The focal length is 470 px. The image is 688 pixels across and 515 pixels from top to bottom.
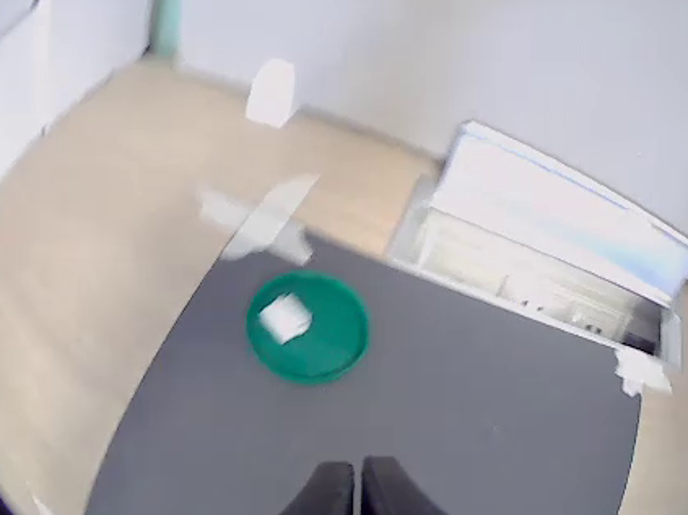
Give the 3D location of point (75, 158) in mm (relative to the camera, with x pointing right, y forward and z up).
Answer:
(-292, 387, 99)

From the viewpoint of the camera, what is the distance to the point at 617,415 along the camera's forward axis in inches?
11.62

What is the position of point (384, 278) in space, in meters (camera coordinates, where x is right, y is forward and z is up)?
(0.031, 0.357, -0.016)

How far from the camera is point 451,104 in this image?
0.383m

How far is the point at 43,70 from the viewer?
0.349 metres

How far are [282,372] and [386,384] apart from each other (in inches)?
2.77

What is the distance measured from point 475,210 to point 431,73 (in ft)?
0.447

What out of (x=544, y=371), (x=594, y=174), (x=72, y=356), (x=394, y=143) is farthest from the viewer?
(x=394, y=143)

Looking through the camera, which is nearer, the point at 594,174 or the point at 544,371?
the point at 544,371

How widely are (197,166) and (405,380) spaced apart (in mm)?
263

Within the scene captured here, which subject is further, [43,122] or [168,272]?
[43,122]

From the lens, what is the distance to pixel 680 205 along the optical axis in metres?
0.333

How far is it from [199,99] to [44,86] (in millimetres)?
231

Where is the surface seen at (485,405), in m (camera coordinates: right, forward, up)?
(0.099, 0.299, -0.107)

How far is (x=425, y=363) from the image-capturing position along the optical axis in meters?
0.317

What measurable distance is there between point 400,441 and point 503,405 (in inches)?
3.23

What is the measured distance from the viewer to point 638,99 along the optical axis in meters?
0.288

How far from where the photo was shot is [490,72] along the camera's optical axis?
1.123 ft

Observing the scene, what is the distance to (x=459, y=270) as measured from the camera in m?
0.384

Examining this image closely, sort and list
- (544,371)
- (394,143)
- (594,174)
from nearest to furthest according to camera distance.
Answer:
(544,371) → (594,174) → (394,143)

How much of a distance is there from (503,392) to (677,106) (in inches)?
11.34

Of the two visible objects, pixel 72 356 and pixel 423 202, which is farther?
pixel 423 202

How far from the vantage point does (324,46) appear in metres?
0.387
